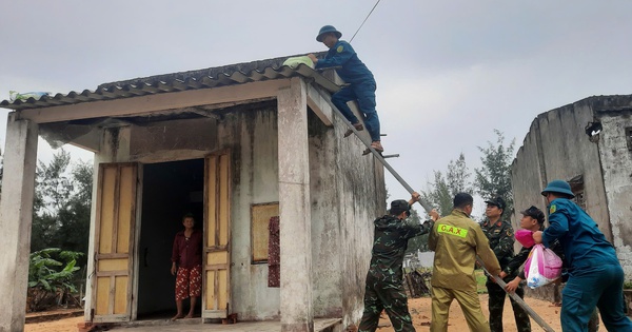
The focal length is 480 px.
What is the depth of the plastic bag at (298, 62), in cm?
548.0
